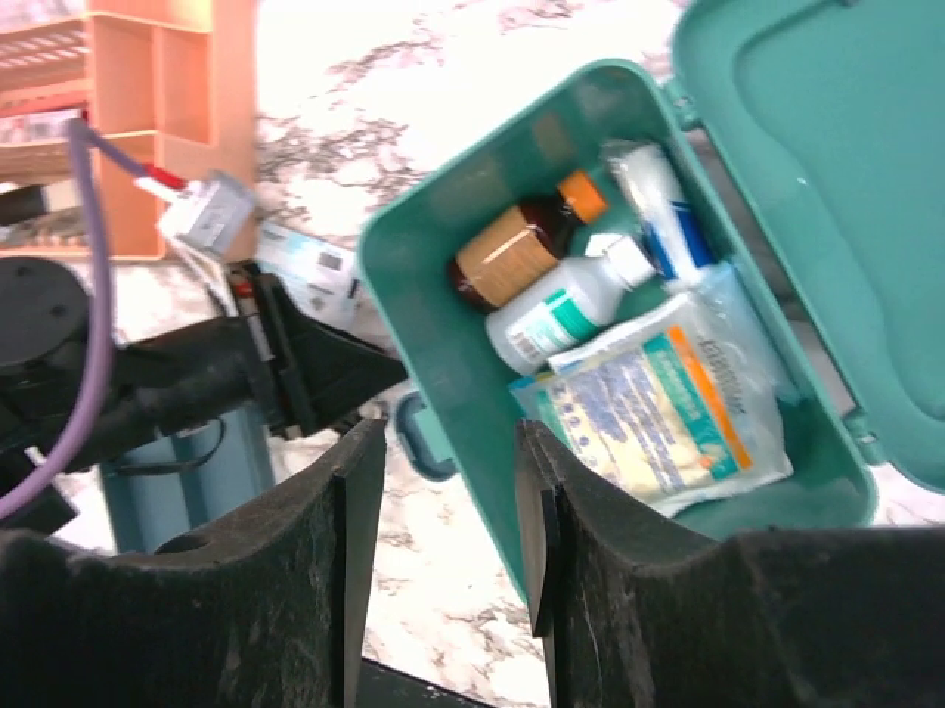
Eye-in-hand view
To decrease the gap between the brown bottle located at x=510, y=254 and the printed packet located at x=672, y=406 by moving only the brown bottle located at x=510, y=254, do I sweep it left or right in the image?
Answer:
Right.
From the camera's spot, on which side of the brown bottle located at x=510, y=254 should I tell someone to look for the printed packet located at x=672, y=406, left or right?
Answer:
Right.
